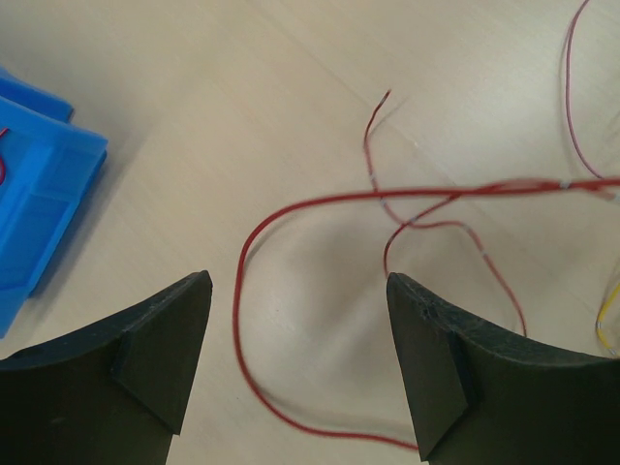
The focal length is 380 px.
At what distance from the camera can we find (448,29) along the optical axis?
0.646 feet

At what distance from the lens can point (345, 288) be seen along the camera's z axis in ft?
0.697

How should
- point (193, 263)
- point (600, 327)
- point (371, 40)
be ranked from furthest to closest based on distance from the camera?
point (193, 263) → point (371, 40) → point (600, 327)

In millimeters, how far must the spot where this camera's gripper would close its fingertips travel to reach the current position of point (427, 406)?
67

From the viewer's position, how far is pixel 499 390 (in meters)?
0.062

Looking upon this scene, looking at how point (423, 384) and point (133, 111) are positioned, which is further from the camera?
point (133, 111)

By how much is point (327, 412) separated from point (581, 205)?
0.171 meters

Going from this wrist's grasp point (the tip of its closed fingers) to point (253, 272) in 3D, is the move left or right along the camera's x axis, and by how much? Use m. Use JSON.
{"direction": "left", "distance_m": 0.030}

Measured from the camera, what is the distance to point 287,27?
220 millimetres

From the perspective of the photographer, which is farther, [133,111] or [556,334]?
[133,111]

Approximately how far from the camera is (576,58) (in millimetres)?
182

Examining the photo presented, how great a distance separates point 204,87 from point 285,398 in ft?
0.640

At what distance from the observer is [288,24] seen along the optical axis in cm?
22.0

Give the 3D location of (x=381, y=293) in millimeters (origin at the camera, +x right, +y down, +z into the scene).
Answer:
(37, 30, 207)

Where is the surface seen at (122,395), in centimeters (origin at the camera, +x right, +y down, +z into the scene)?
(-4.2, 3.4, 8.2)

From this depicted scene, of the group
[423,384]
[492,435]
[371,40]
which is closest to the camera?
[492,435]

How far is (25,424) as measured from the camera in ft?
0.188

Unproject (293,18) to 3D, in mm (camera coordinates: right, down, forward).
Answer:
(-12, -128, 219)

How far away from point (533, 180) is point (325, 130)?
111 millimetres

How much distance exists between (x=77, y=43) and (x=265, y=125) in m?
0.157

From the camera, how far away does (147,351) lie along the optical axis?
0.094 meters

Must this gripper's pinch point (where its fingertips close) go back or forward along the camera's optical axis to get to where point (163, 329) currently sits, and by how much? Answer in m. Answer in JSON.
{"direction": "back", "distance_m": 0.046}

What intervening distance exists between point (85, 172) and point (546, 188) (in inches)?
10.08

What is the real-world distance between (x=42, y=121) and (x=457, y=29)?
0.720 feet

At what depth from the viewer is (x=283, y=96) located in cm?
22.1

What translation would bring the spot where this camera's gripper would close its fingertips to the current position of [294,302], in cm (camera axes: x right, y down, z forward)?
(-0.5, 2.1, 7.1)

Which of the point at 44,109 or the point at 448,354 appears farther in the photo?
the point at 44,109
